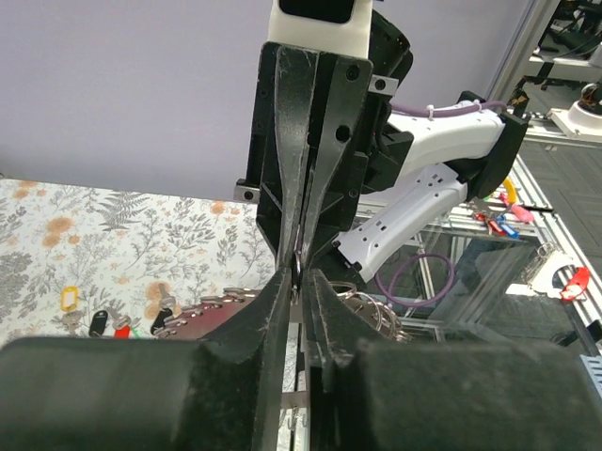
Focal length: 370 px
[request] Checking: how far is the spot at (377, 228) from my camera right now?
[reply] 518 millimetres.
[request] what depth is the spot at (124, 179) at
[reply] 829 millimetres.
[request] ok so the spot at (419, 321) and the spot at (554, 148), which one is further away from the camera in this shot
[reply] The spot at (554, 148).
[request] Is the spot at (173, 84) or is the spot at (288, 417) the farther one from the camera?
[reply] The spot at (173, 84).
